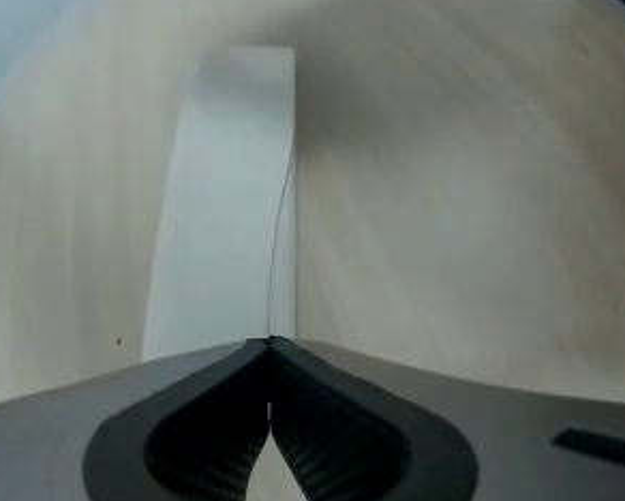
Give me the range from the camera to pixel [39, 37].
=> Close to 13.7 inches.
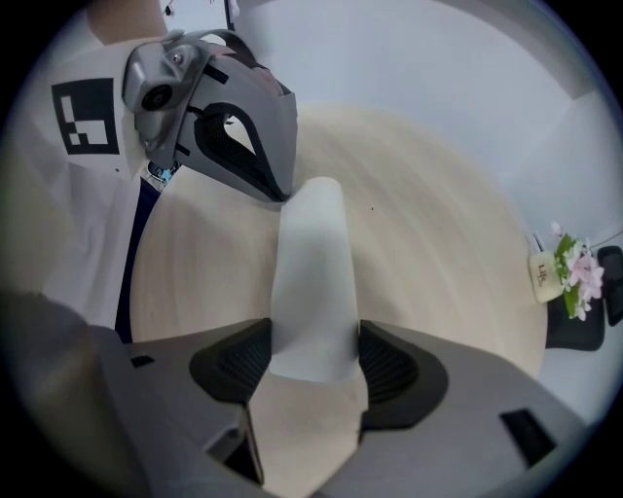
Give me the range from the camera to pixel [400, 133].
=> Close to 10.6 inches.
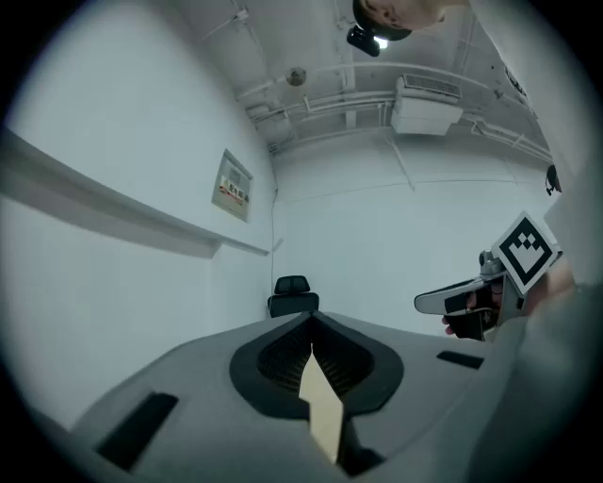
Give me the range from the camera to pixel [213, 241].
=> Close to 39.8 inches.
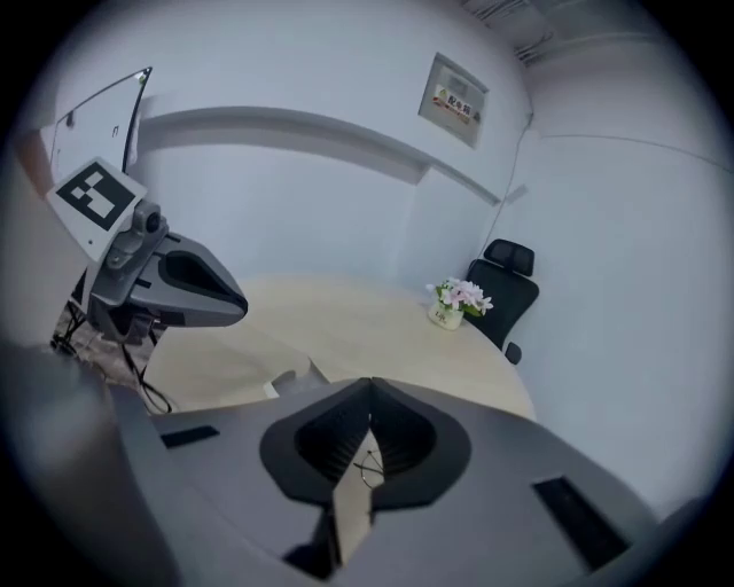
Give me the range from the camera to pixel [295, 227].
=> Close to 36.7 inches.
